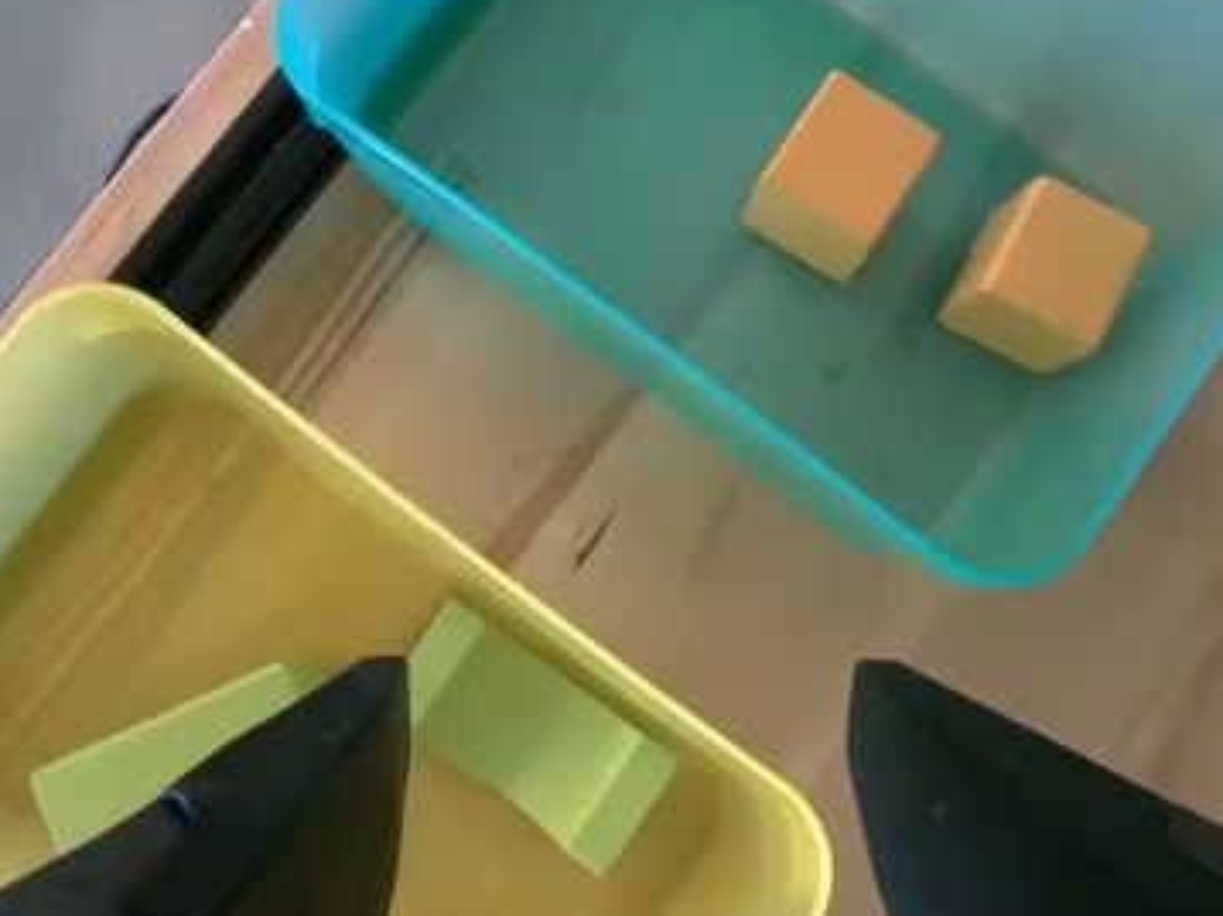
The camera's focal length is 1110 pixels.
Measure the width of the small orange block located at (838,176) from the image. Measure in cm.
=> 2.9
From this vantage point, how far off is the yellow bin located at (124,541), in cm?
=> 26.6
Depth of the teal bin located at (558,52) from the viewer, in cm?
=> 27.6
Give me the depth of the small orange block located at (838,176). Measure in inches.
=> 9.6
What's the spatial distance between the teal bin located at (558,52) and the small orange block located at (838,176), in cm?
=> 8.1
